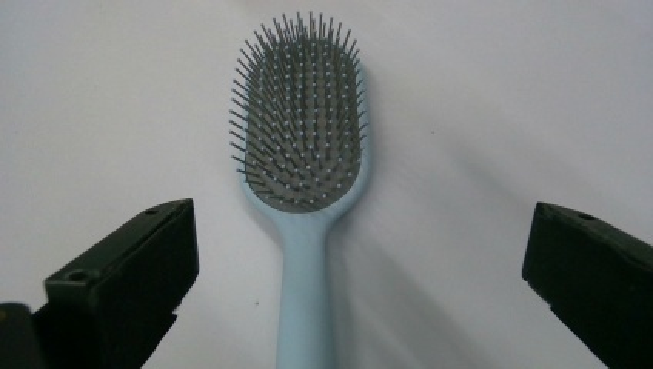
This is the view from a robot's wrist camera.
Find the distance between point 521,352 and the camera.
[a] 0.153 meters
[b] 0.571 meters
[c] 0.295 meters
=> [a] 0.153 meters
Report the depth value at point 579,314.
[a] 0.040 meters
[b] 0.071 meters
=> [b] 0.071 meters
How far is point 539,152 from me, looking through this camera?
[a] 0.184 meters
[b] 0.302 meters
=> [a] 0.184 meters
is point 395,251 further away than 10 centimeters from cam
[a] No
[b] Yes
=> [b] Yes
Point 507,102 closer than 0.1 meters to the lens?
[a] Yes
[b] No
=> [b] No
